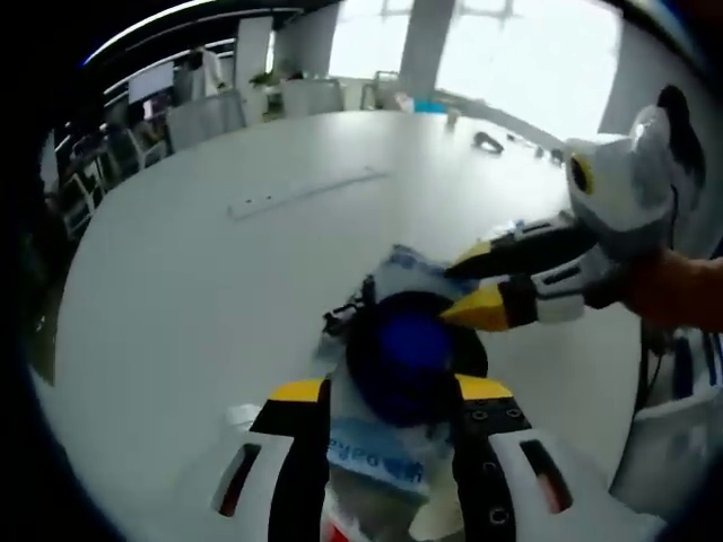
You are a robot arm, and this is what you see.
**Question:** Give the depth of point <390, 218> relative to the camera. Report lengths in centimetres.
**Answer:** ~32.0 centimetres.

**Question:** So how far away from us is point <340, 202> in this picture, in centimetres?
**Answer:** ~33.1 centimetres.

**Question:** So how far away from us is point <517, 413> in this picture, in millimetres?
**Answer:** ~71 millimetres.

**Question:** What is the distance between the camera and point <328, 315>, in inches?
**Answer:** ~7.0 inches.

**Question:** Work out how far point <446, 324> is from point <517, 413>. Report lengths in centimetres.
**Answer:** ~13.0 centimetres.

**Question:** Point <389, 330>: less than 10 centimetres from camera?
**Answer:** No.

